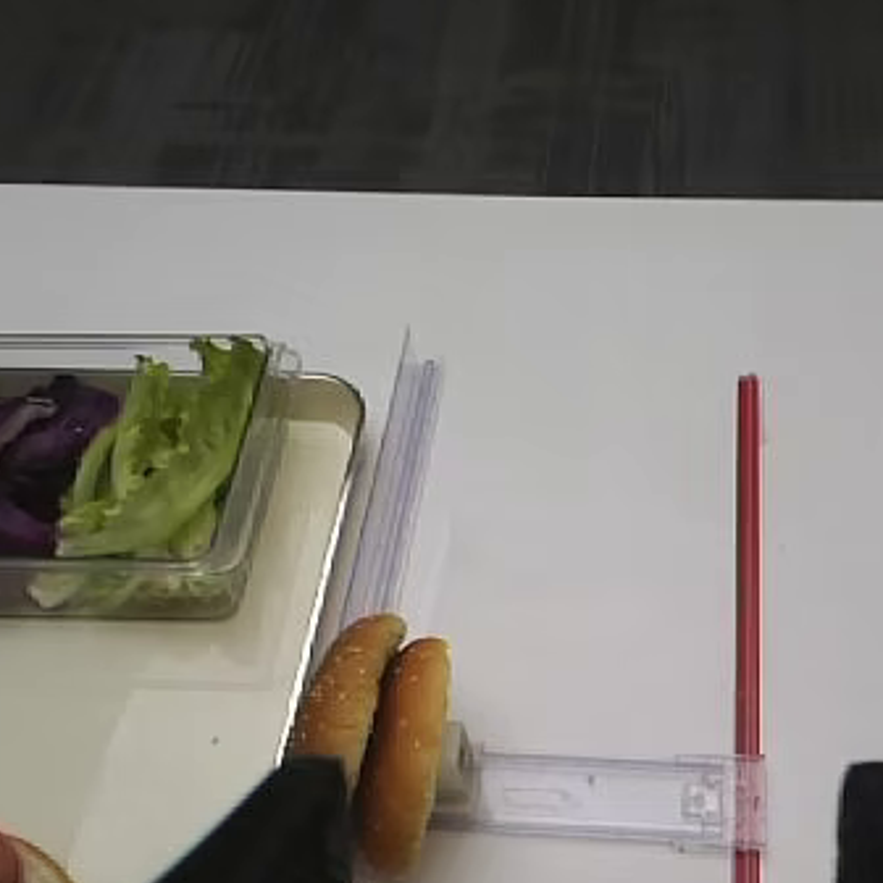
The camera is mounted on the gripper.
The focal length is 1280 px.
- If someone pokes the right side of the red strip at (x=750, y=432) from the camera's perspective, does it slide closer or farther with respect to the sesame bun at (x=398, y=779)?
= closer
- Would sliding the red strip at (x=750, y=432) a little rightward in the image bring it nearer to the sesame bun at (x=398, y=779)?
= no
